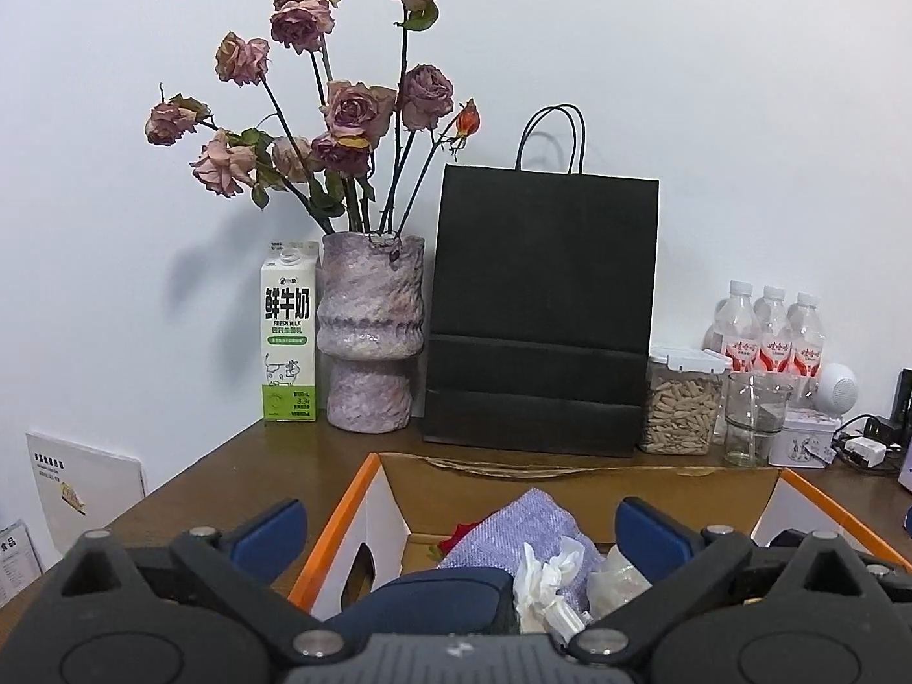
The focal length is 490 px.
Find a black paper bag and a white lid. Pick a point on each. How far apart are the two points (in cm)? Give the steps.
Black paper bag: pixel (543, 271), depth ≈ 53.9 cm
White lid: pixel (680, 359), depth ≈ 53.1 cm
Difference in the image plane ≈ 19.2 cm
Depth difference = 53.9 - 53.1 = 0.8 cm
Total distance = √(difference in the image plane² + depth difference²) = √(19.2² + 0.8²) = 19.2 cm
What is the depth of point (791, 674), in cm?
4.3
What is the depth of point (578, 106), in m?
0.582
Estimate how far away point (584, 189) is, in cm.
51.4
